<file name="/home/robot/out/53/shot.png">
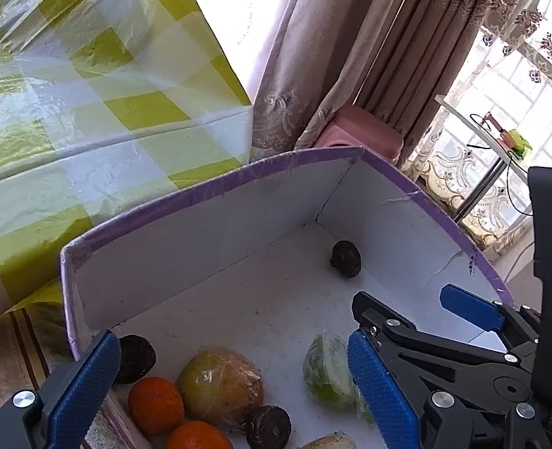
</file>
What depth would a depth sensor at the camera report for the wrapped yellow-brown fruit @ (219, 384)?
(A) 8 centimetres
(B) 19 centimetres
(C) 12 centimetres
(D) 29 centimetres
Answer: (B)
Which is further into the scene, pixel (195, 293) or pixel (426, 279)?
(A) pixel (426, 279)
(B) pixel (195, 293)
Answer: (A)
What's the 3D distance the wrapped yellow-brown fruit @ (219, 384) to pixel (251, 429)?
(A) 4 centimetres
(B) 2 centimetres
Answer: (A)
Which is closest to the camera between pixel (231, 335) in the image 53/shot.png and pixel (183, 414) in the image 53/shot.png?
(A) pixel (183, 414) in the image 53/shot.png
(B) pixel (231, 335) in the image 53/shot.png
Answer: (A)
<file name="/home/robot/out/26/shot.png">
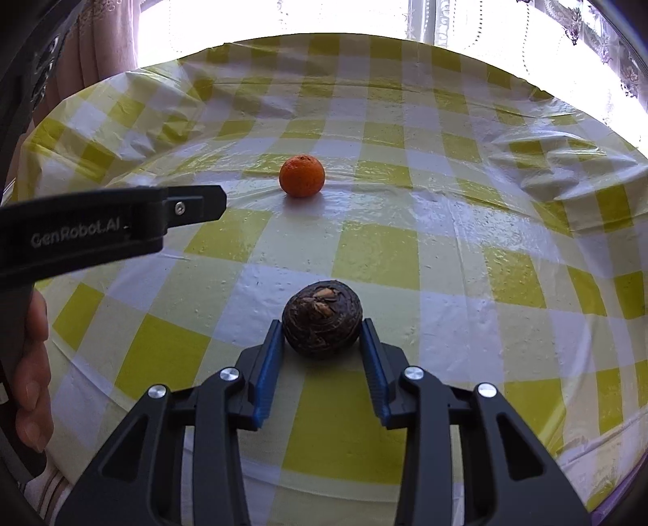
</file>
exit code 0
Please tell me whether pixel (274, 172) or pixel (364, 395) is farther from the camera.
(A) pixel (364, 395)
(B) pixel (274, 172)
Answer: (B)
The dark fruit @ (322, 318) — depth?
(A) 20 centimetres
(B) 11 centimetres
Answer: (B)
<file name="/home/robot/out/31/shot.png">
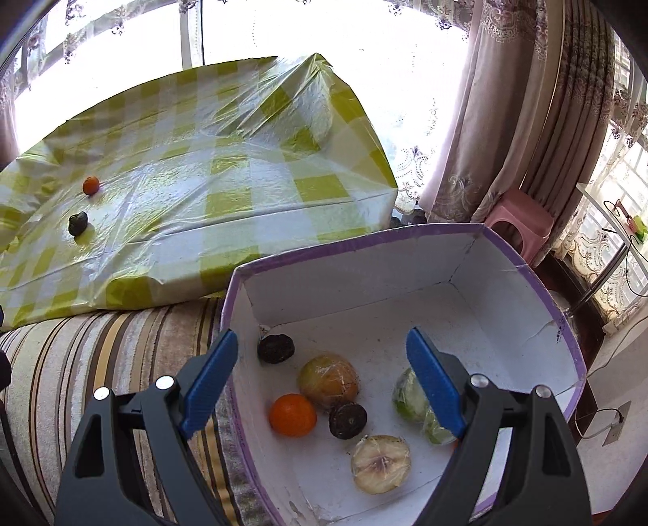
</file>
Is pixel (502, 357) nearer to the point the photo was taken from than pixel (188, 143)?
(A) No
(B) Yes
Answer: (B)
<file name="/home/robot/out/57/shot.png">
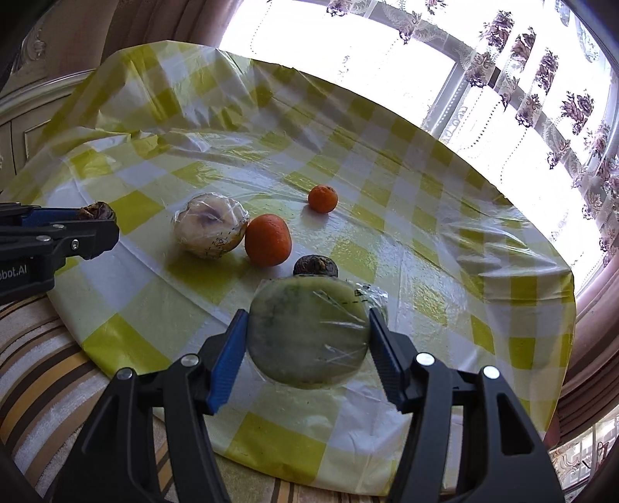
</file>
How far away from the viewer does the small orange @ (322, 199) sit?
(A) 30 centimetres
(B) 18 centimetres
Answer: (A)
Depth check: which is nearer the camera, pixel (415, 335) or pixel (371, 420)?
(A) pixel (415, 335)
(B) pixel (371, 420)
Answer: (B)
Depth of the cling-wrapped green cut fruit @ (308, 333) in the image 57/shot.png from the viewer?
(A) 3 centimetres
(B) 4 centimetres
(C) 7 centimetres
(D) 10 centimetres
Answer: (D)
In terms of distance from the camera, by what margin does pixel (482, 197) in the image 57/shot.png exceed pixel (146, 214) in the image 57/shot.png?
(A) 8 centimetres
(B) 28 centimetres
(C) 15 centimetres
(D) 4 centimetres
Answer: (B)
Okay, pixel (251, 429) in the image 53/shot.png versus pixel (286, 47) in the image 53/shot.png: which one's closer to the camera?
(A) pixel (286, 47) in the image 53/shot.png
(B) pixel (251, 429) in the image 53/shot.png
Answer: (B)
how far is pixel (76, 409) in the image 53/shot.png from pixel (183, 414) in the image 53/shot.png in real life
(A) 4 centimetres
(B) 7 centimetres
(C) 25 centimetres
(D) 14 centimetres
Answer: (D)
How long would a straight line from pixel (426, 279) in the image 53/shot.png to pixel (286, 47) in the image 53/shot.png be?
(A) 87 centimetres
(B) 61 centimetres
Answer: (A)
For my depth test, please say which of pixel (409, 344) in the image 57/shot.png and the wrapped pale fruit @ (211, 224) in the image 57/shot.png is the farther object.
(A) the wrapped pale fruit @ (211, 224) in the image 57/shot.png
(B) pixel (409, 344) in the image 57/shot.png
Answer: (A)
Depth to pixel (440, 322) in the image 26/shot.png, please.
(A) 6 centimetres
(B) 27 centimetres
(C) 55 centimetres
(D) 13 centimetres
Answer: (D)
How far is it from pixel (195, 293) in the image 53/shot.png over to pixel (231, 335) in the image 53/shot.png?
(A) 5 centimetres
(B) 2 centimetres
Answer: (A)
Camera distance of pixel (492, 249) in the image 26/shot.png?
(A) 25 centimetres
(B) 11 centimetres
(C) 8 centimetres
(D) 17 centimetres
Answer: (D)
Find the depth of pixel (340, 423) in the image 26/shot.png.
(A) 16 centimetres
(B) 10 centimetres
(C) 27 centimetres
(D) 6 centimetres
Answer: (B)
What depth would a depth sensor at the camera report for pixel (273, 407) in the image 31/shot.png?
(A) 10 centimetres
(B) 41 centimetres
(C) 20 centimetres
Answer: (C)
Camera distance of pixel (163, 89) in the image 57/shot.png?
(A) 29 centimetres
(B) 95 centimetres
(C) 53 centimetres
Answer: (A)
